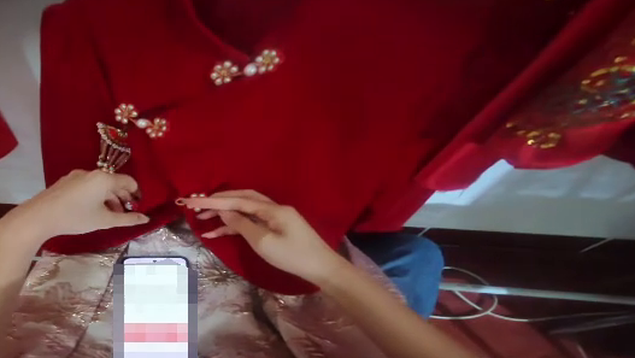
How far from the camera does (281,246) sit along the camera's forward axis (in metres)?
0.321

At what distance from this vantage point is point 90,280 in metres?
0.364

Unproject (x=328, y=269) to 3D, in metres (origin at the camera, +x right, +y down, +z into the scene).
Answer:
(0.012, 0.092, 0.327)

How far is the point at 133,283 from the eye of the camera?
25.63 inches

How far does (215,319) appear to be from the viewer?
38.7 centimetres

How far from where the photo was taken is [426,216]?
1247 millimetres

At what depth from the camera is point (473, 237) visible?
1408mm

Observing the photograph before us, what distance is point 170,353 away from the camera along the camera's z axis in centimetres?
33.2

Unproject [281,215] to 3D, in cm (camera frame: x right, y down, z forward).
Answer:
(-2.5, 3.6, 33.5)

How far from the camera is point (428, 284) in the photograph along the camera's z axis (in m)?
0.585

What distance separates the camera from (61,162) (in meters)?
0.423
